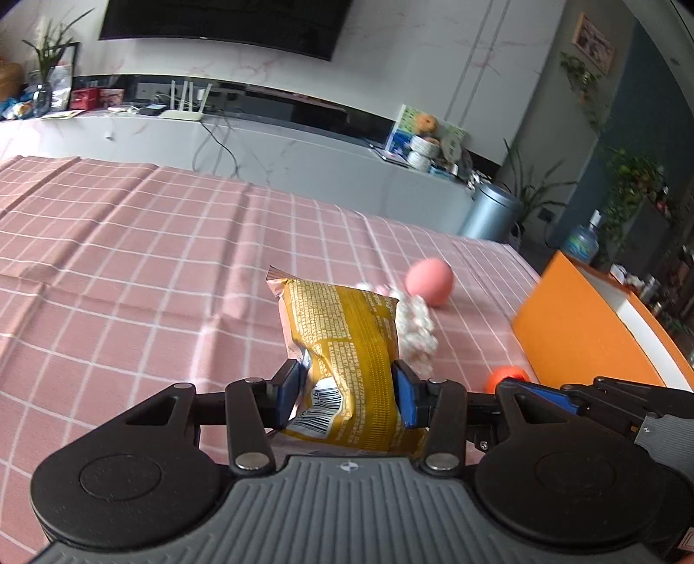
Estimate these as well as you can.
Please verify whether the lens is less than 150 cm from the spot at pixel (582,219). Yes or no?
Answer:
No.
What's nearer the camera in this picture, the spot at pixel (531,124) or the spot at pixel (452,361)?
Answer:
The spot at pixel (452,361).
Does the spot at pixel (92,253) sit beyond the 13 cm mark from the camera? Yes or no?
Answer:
Yes.
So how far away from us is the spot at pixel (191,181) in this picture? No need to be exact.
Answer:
43 cm.
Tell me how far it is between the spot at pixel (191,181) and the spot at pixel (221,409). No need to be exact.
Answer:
45 cm.
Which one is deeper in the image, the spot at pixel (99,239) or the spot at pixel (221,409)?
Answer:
The spot at pixel (99,239).
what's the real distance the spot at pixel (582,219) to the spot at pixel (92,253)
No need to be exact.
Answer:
279 cm.
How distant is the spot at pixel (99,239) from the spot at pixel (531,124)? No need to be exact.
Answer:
215 cm.
